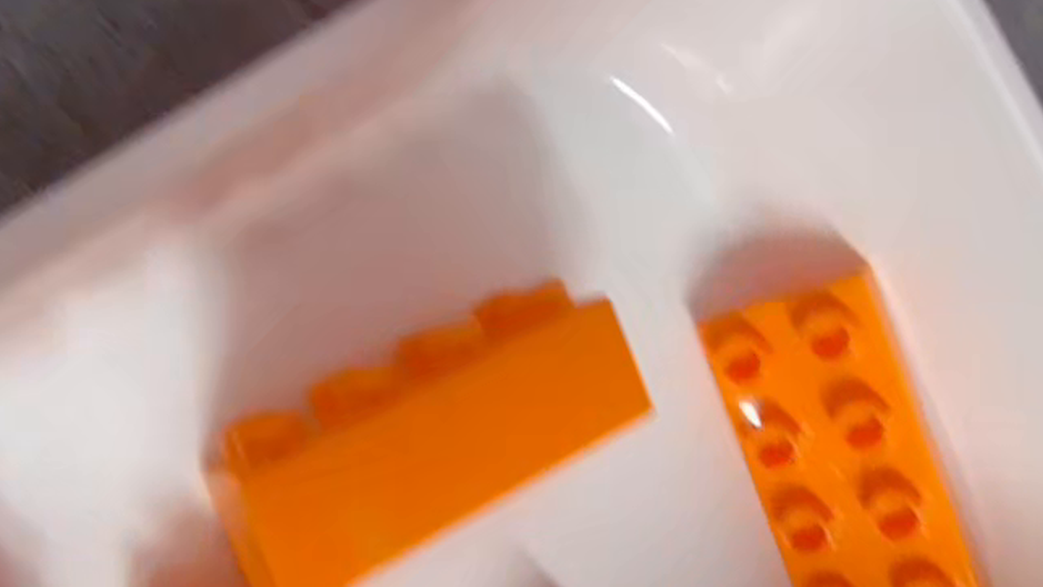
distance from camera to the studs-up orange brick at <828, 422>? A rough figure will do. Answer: The studs-up orange brick at <828, 422> sits about 20 cm away.
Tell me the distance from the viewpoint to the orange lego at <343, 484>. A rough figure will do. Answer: Somewhere near 15 cm.
